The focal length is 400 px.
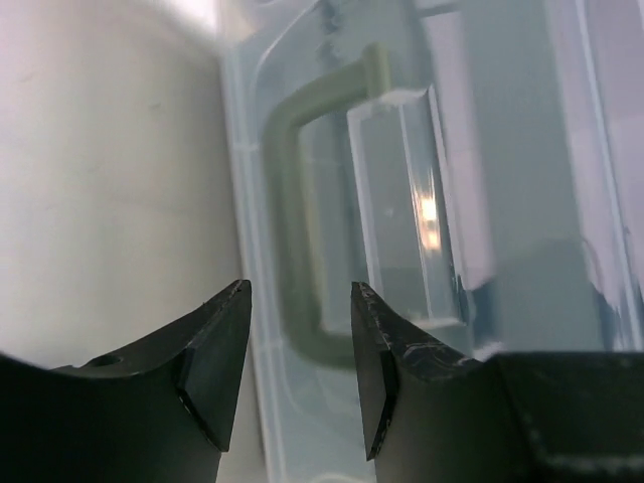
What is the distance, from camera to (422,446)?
0.061 m

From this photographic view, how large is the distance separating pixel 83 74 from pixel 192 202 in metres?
0.112

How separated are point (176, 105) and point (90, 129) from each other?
0.283 feet

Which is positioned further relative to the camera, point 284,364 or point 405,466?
point 284,364

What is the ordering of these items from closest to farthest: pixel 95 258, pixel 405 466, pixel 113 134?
pixel 405 466, pixel 95 258, pixel 113 134

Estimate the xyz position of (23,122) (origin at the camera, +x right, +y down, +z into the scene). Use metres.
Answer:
(-0.153, -0.065, 0.206)

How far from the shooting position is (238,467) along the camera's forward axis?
1.065 ft

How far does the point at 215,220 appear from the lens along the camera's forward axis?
13.24 inches

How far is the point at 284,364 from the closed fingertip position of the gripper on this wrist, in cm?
7.4

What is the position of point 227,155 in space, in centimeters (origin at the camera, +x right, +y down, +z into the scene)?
(-7.9, -8.2, 36.2)

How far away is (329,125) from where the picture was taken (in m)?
0.193

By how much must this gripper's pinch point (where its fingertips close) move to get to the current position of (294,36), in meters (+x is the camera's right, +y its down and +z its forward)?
(-0.005, -0.121, 0.047)

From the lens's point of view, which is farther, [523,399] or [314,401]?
[314,401]

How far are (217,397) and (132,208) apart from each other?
195mm

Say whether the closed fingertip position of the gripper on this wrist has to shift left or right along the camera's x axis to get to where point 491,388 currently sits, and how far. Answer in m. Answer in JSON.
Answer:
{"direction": "right", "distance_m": 0.023}

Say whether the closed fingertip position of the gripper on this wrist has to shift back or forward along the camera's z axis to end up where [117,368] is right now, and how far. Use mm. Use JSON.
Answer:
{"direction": "back", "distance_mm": 82}

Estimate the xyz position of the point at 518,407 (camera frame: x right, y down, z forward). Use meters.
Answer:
(0.018, 0.014, 0.034)

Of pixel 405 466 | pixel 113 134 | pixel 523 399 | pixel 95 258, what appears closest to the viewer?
pixel 523 399

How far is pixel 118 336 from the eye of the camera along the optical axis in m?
0.240

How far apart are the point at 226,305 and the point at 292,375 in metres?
0.105

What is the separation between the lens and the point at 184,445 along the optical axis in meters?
0.079

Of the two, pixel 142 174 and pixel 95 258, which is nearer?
pixel 95 258

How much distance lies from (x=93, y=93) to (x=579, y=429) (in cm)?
28.9

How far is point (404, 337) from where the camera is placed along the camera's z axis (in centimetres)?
9.0

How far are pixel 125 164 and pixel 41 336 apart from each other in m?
0.117

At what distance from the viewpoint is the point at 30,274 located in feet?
0.655

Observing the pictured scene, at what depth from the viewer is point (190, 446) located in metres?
0.083
